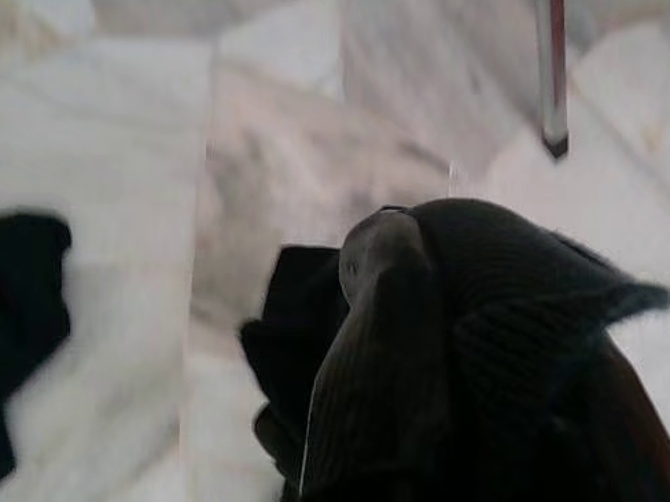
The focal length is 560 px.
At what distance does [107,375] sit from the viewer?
2.203ft

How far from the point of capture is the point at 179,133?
0.73 meters

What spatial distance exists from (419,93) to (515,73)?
132 mm

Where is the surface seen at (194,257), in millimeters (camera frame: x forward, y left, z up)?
(695, 172, -7)

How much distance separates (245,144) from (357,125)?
0.483ft

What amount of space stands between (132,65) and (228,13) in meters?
0.15

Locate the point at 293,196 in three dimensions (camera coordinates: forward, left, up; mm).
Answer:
(706, 52, 68)

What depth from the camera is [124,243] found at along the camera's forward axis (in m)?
0.70

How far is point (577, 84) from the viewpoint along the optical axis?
0.73 metres

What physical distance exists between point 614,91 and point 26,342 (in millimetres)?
799

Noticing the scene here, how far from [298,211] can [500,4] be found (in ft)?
1.31

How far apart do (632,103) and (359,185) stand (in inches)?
15.17

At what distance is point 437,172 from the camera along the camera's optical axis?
27.62 inches

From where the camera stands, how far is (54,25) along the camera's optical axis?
791 mm

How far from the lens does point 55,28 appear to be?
2.592 feet

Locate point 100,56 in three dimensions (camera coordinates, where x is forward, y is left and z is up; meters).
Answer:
(0.772, 0.320, 0.266)

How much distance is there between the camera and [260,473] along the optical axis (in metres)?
0.64

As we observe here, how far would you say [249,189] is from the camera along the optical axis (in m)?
0.71

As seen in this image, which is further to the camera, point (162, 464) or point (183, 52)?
point (183, 52)
